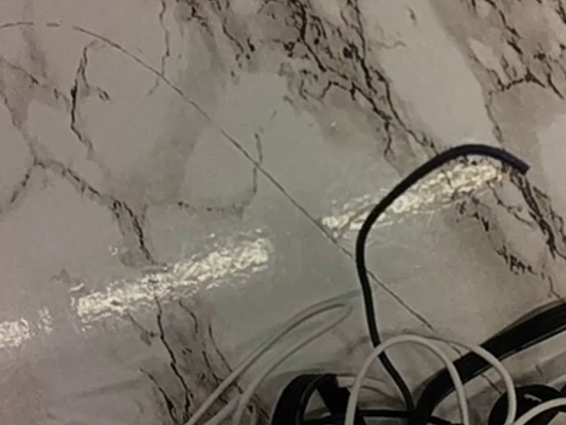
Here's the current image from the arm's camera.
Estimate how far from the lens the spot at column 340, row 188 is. Looking through the camera, the spot at column 340, row 188 is about 132 mm away.
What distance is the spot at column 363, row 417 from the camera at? The z-distance from the camera to the spot at column 363, row 417 is 126 mm.
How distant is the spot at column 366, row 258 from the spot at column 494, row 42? The Euclidean distance from the spot at column 494, row 42 to the spot at column 366, row 258 measures 76 mm.
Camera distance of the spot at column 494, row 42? Looking through the camera, the spot at column 494, row 42 is about 134 mm away.
